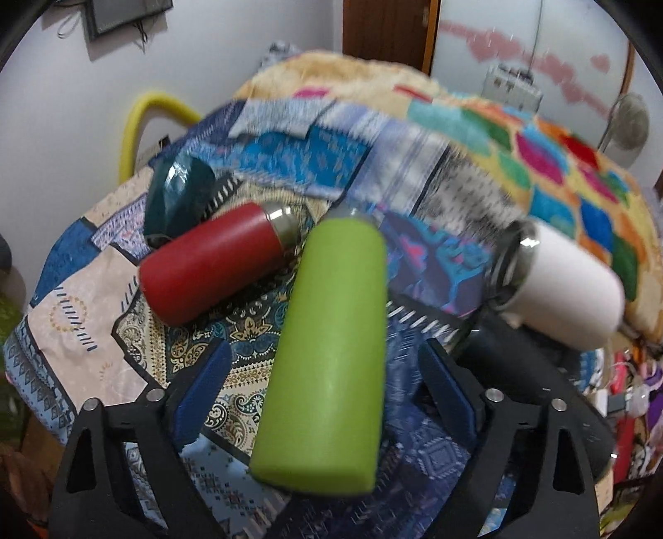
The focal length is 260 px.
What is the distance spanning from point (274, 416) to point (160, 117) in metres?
1.371

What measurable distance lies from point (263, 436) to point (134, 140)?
1.303 m

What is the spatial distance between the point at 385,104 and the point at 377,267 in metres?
0.415

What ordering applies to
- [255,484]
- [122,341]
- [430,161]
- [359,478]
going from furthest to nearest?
[430,161] > [122,341] > [255,484] > [359,478]

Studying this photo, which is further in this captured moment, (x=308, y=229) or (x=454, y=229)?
(x=454, y=229)

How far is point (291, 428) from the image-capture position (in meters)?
0.090

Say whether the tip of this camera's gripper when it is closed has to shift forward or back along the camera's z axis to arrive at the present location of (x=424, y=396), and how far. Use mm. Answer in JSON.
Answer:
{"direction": "forward", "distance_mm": 25}

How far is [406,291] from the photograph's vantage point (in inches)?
8.04

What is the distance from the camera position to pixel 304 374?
10.7 cm

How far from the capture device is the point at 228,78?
1.099m

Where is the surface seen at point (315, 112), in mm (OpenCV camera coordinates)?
(-15, -307, 413)

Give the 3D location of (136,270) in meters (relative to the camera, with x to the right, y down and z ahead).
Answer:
(-0.191, -0.004, 0.212)

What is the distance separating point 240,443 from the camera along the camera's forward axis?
0.137 m

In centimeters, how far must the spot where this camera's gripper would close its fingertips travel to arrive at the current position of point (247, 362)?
7.4

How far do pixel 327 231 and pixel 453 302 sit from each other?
0.123 metres

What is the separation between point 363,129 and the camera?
0.383 meters

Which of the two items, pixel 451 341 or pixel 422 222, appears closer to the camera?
pixel 451 341

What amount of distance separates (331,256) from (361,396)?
0.081 m

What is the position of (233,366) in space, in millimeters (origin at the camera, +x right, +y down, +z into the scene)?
(-65, 66, 169)

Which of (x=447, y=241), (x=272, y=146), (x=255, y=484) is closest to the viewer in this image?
(x=255, y=484)

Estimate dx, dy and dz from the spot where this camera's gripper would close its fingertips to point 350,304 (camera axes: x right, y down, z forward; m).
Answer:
(0.013, -0.022, 0.001)

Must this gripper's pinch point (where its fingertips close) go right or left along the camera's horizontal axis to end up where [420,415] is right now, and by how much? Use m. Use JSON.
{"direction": "right", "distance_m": 0.064}

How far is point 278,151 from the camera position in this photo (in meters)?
0.444

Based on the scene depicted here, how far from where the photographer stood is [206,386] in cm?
8.2

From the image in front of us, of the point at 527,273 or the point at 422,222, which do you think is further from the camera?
the point at 422,222

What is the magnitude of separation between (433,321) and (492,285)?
0.069 metres

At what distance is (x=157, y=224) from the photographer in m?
0.195
